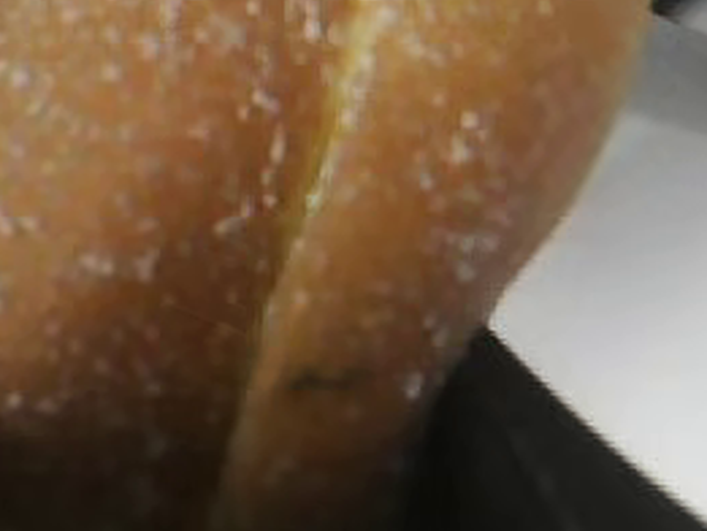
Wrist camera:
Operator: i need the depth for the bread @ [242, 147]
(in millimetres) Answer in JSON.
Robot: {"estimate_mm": 96}
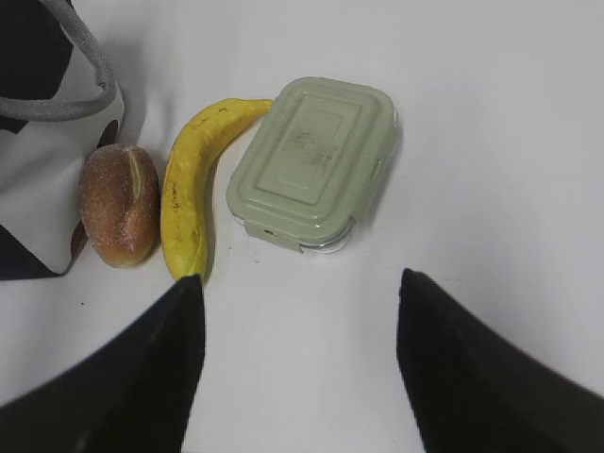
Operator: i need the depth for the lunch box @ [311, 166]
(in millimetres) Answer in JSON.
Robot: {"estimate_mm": 345}
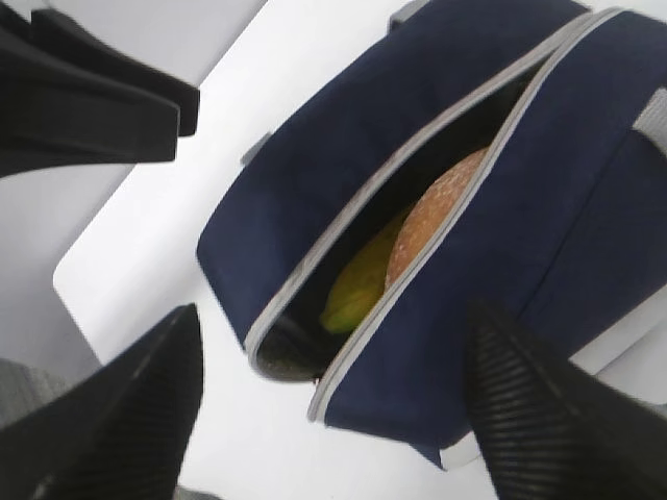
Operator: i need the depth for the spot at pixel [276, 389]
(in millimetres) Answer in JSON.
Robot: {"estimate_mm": 443}
